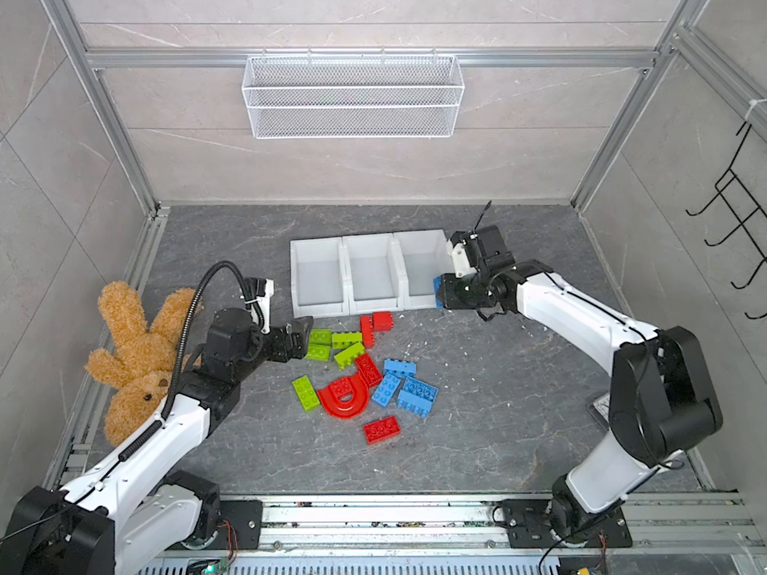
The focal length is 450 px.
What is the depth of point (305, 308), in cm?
98.1
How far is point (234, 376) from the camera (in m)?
0.664
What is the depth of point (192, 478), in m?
0.681
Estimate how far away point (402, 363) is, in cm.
91.4
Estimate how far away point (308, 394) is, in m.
0.876
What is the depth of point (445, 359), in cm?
94.4
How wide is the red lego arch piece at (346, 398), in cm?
9.0
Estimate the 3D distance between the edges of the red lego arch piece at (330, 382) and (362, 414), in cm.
8.6
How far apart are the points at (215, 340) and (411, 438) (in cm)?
43.7
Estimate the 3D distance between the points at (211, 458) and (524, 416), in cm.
59.9
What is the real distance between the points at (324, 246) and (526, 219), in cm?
56.0
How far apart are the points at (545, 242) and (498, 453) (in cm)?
55.9
